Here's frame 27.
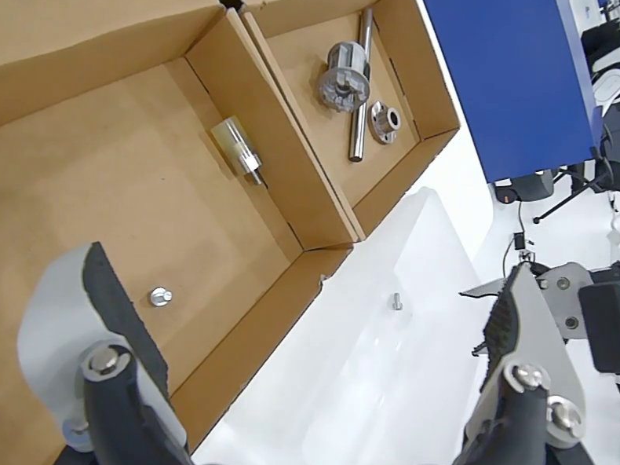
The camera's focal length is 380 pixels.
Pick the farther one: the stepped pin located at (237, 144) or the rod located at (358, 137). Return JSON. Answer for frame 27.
{"value": "rod"}

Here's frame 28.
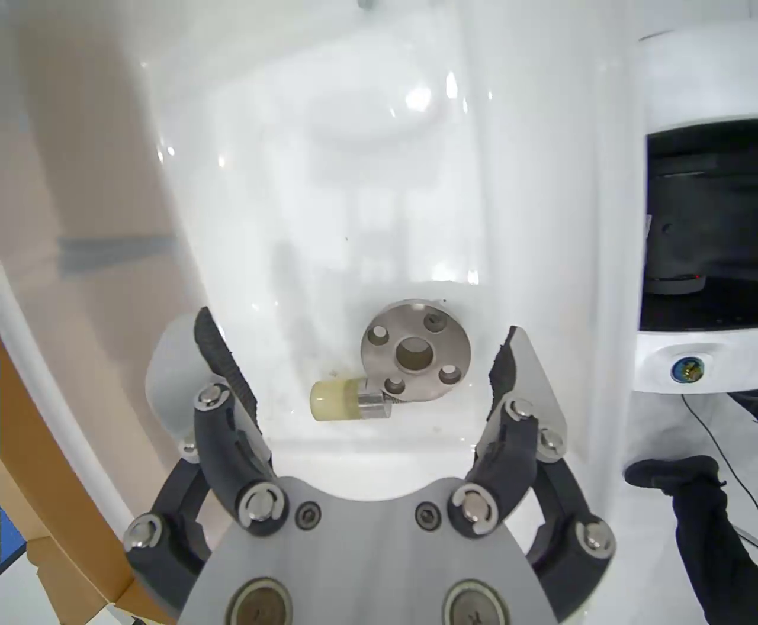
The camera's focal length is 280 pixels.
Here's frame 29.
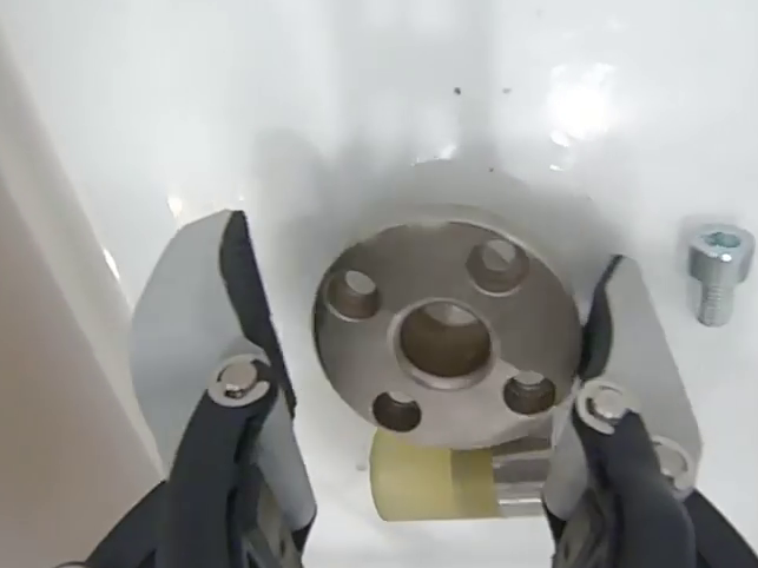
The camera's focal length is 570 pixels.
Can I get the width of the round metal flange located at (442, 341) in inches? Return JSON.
{"value_in": 2.2}

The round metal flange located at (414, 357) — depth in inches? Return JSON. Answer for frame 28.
{"value_in": 5.9}

